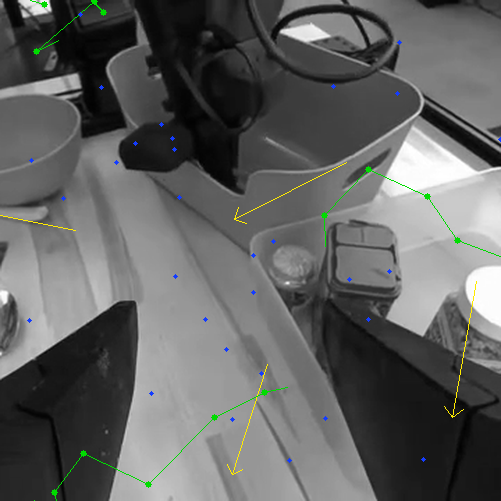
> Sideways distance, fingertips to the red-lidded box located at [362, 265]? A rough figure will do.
That's 4 inches right.
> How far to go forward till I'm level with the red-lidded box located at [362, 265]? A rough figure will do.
7 inches or so.
